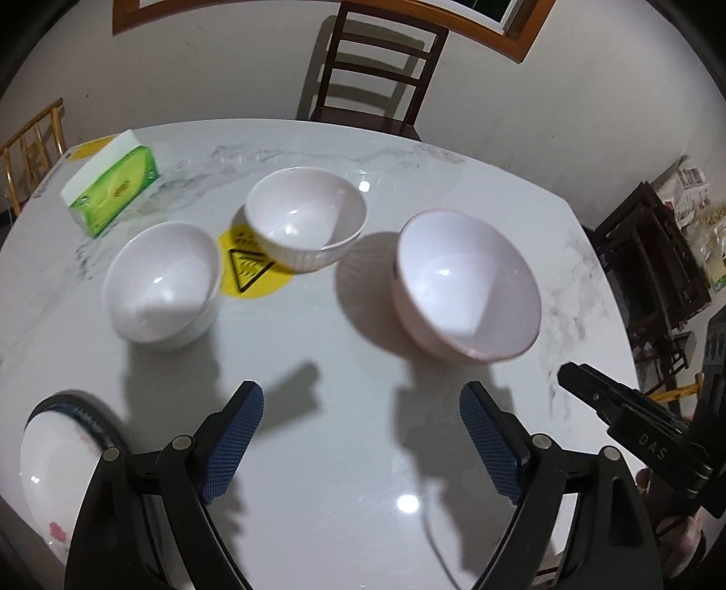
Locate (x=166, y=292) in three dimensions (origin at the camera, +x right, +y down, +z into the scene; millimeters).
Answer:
(-196, -17, 231)

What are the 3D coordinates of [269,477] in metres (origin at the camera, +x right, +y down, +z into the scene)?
(-0.074, 0.136, 0.185)

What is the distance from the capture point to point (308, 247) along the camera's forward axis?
0.291 metres

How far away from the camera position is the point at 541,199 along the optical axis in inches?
20.07

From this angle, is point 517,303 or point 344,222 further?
point 344,222

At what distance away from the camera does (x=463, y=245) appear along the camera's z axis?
27.6 cm

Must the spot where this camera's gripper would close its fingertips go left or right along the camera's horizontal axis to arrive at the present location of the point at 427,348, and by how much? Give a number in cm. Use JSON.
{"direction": "right", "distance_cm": 5.4}

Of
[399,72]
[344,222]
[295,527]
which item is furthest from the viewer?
[399,72]

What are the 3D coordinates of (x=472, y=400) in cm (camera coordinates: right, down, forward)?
(4.1, 3.5, 9.5)

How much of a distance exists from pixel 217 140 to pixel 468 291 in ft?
1.464

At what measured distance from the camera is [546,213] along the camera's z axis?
48.3 cm

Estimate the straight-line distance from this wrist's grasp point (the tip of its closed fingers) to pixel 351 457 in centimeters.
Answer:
11.8

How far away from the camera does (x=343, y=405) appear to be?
0.748 ft

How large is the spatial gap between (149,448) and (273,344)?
155 millimetres

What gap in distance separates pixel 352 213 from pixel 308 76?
2.862 ft

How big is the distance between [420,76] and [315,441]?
1021mm

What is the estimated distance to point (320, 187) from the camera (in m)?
0.277

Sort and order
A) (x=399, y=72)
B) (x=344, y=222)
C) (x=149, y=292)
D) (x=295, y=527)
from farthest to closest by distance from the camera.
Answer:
(x=399, y=72) → (x=344, y=222) → (x=149, y=292) → (x=295, y=527)

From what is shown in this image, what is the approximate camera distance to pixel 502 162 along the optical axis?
1.096 metres

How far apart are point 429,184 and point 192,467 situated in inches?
17.60

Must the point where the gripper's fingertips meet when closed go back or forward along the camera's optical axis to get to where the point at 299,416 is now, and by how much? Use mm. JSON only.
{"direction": "forward", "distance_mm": 84}

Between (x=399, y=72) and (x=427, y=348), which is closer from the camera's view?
(x=427, y=348)

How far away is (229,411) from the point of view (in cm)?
8.3

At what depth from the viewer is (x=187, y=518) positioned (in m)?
0.040

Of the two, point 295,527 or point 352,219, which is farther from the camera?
point 352,219

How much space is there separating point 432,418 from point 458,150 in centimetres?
120.2

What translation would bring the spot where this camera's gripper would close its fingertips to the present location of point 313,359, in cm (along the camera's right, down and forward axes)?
(-4.2, 1.0, 11.0)
